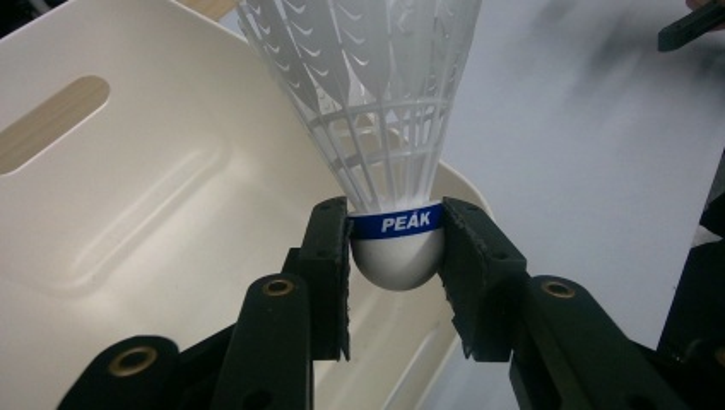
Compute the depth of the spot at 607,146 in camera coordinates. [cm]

Roughly 34.7 centimeters.

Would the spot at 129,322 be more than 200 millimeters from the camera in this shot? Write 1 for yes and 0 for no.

1

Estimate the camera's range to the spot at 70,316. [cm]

It's about 26.6 centimeters away.

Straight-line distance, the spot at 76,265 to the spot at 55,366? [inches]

My estimate is 2.7 inches.

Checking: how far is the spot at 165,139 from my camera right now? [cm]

Approximately 29.0 centimeters.

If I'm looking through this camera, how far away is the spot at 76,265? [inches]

Roughly 10.9 inches from the viewpoint.

